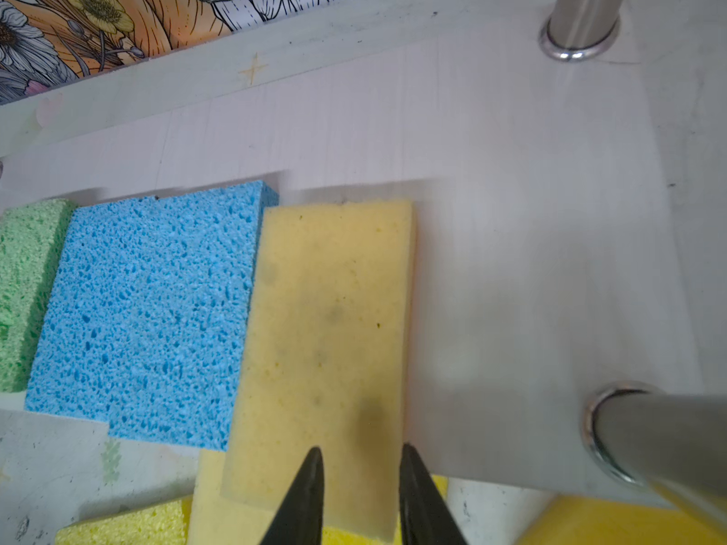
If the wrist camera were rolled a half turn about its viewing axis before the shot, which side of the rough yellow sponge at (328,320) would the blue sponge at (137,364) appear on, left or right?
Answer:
right
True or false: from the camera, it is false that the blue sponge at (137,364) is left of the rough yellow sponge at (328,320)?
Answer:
false
